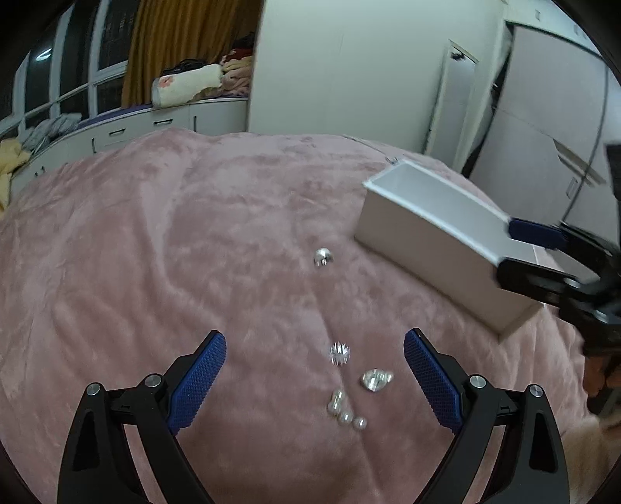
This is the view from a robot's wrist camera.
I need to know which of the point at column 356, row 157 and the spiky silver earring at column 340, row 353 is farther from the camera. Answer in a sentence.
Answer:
The point at column 356, row 157 lies farther out.
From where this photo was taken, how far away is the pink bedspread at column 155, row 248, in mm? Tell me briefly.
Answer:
Somewhere near 229 millimeters.
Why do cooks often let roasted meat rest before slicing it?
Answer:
Resting helps the meat keep more of its juices when it is cut.
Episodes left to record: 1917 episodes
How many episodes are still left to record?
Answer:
There are 1917 episodes left to record.
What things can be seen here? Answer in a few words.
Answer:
Pink bedspread, white box, small silver pieces, grippers, curtain, cabinets, window.
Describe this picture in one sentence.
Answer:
A gripper with blue pads reaches over a pink bedspread where a few small shiny silver items lie near an open white box.
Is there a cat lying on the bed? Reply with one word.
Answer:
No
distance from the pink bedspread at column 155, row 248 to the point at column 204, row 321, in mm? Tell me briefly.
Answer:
Looks like 115 millimeters.
